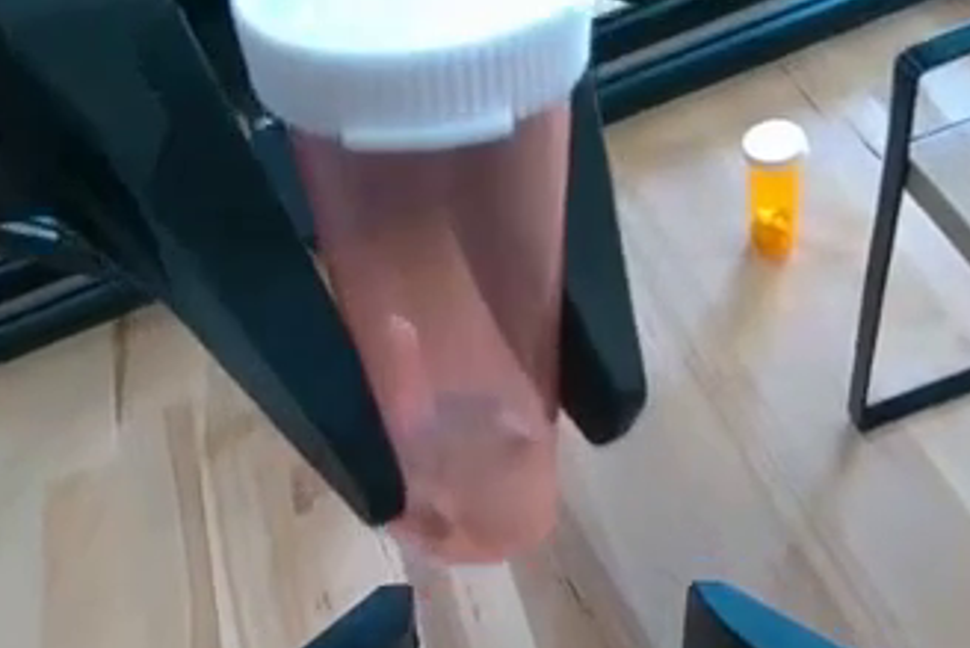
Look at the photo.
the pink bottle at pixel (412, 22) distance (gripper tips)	6.4 centimetres
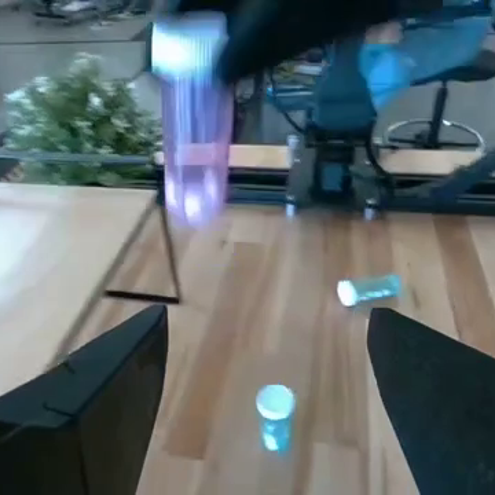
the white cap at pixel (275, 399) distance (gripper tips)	24.7 centimetres
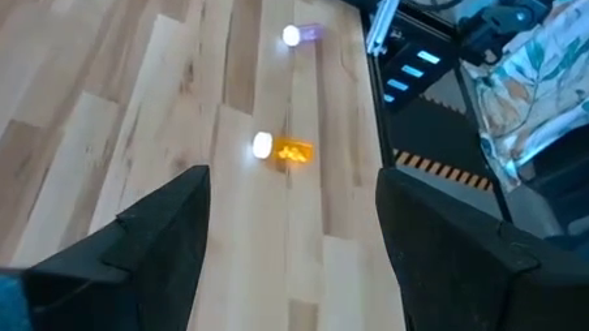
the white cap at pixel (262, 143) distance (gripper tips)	34.1 centimetres
